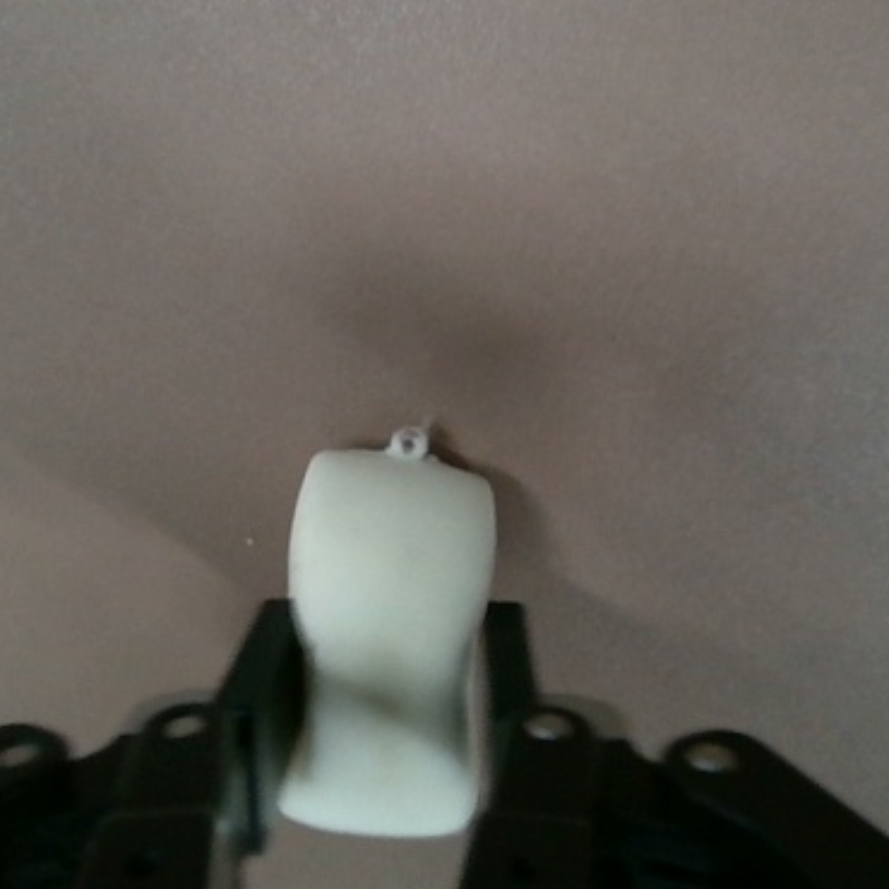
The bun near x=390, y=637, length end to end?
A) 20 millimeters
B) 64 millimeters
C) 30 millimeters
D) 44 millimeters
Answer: B
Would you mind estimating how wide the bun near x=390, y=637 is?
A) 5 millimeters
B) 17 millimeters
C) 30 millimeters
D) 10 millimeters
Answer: C
